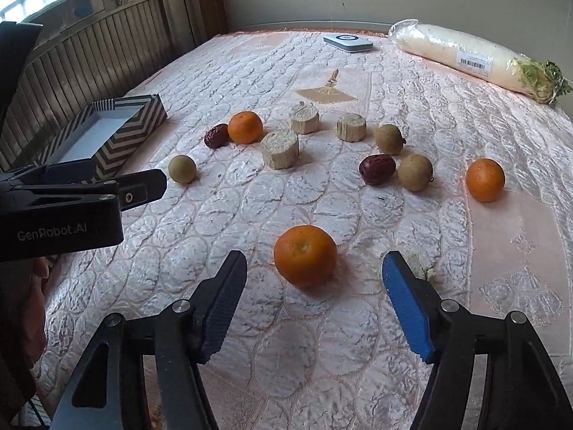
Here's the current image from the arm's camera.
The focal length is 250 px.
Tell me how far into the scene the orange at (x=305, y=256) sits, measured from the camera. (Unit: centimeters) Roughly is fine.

12 centimeters

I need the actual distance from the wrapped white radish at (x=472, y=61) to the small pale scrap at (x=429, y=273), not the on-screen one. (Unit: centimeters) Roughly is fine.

36 centimeters

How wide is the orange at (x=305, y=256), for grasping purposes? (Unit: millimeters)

35 millimeters

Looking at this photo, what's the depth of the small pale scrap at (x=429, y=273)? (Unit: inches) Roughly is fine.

5 inches

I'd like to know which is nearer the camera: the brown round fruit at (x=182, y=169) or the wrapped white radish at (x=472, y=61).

the brown round fruit

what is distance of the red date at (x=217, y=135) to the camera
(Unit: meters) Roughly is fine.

0.22 meters

